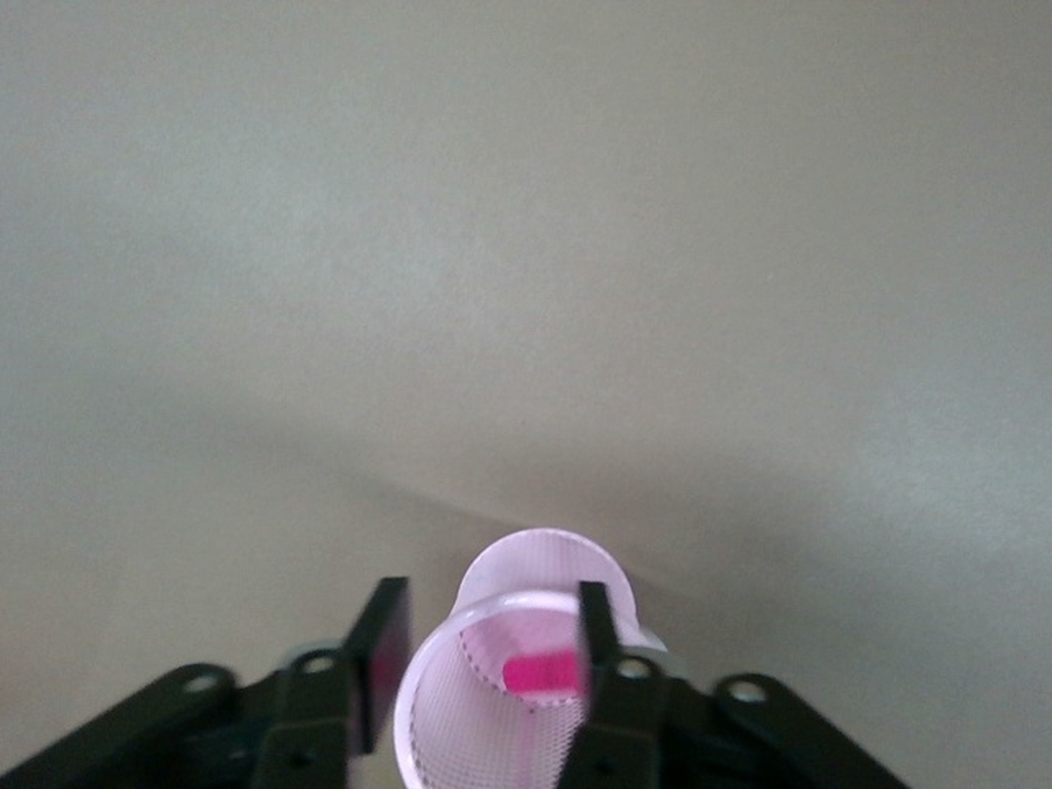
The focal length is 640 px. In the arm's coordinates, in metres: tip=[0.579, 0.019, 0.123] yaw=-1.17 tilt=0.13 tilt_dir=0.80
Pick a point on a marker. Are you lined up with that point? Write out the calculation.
Marker: pixel (543, 669)
Spot straight below the gripper: (502, 605)
Offset right in the image ≈ 0.009 m
Offset up in the image ≈ -0.050 m
Image right, in the arm's axes = (cos(yaw), sin(yaw)) = (cos(-1.17), sin(-1.17)) = (0.390, -0.921)
Image up, in the arm's axes = (-sin(yaw), cos(yaw)) = (0.921, 0.390)
Move = offset right × image right + offset up × image up = 0.009 × (0.390, -0.921) + (-0.050) × (0.921, 0.390) = (-0.043, -0.028) m
Goal = tip + move = (0.579, 0.019) + (-0.043, -0.028) = (0.536, -0.009) m
Length of the move = √((-0.043)² + (-0.028)²) = 0.051 m
Lined up (within 0.02 m)? 0.051 ≥ 0.02, so no
